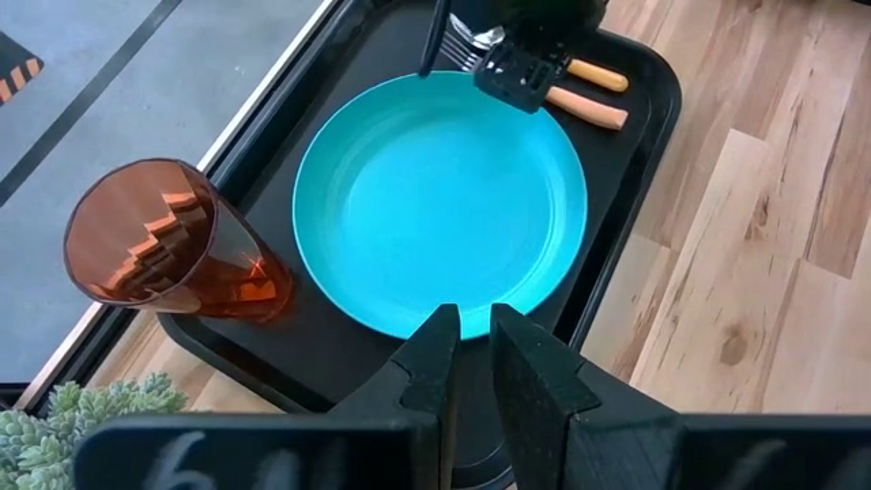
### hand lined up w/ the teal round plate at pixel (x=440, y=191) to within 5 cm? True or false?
True

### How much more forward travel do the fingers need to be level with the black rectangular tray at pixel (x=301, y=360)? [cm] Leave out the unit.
22.2

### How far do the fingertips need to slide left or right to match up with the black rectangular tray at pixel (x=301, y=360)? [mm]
left: 128

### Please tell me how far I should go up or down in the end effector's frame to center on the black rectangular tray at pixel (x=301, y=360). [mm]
down: 160

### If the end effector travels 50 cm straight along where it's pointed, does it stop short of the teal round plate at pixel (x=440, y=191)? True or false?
False

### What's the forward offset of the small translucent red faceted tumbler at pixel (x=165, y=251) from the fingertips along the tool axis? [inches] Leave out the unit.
7.3

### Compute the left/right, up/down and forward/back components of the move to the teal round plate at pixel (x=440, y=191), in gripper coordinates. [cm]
left: 1.0, down: 3.5 and forward: 31.1

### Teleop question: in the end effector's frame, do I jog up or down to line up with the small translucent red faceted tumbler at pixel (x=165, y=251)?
down

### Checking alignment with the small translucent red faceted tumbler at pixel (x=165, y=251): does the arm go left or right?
left

